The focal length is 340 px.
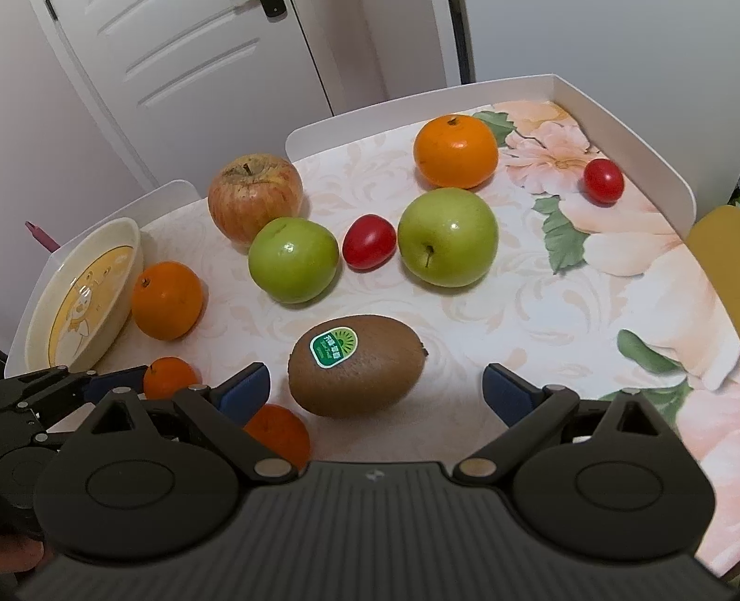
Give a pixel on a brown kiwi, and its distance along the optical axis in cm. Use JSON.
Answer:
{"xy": [358, 365], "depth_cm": 14.7}

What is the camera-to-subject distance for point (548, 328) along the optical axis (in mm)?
167

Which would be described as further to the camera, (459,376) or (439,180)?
(439,180)

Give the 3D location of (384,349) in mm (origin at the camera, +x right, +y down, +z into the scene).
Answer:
(6, 22, 151)

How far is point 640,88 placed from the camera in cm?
32.6

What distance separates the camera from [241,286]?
0.241m

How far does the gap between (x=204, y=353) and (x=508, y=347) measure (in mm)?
188

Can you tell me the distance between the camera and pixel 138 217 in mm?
319

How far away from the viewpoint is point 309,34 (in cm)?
83.7

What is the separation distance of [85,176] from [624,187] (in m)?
1.362

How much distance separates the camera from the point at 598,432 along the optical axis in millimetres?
63

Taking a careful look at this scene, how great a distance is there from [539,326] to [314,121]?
3.847 feet

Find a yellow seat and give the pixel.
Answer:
(720,250)

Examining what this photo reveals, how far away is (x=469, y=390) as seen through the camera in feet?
0.532

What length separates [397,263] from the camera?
21.7 cm

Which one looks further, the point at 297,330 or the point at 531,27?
the point at 531,27

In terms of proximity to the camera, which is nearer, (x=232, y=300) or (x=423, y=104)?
(x=232, y=300)

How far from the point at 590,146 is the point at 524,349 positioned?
0.666 feet

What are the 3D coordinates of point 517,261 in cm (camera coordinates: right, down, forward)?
(8.8, -2.3, 19.6)
